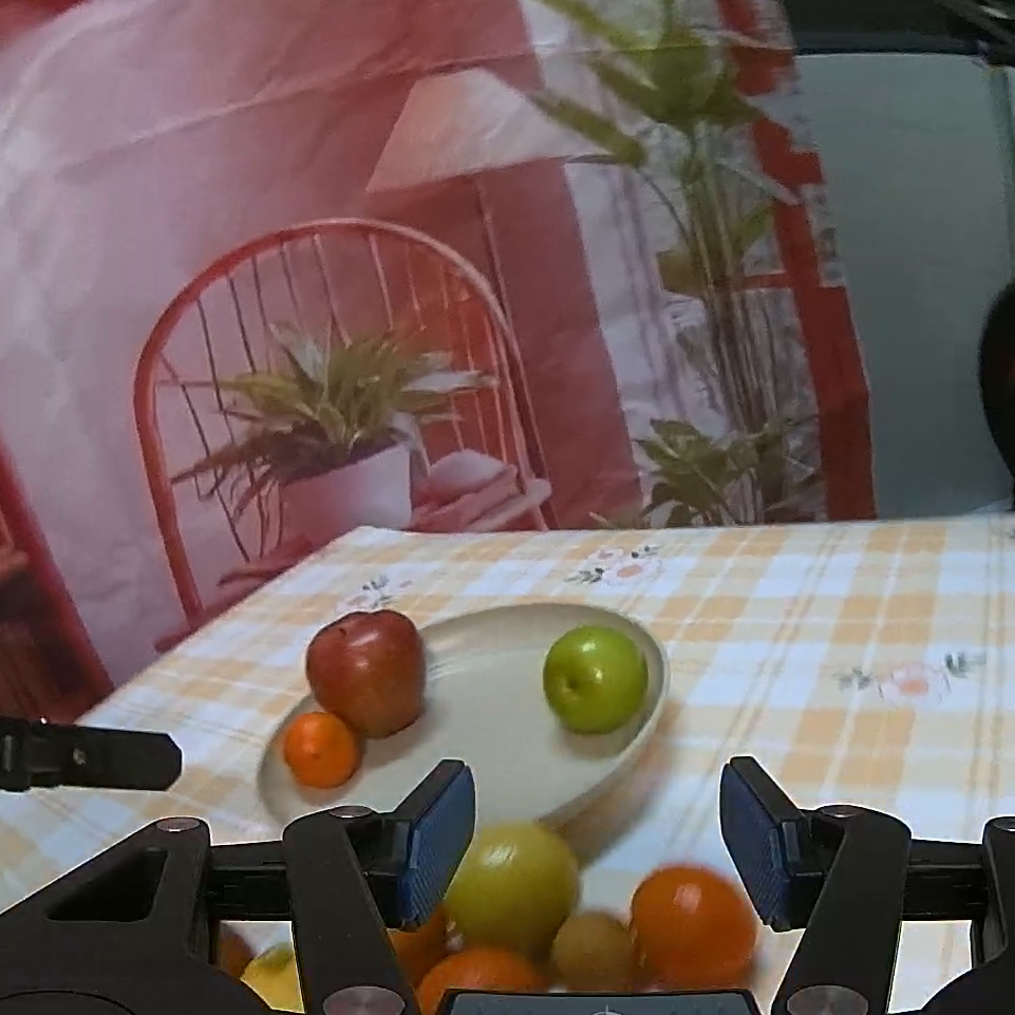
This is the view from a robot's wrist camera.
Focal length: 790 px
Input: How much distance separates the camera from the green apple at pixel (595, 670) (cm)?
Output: around 33.0 centimeters
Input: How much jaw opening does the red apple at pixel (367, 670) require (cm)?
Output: around 5.8 centimeters
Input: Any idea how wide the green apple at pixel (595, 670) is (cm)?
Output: around 4.5 centimeters
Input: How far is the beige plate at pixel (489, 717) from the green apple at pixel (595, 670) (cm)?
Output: around 7.3 centimeters
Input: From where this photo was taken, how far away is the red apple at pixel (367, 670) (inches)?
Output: around 13.9 inches
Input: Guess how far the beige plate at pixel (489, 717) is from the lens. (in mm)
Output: around 375 millimeters
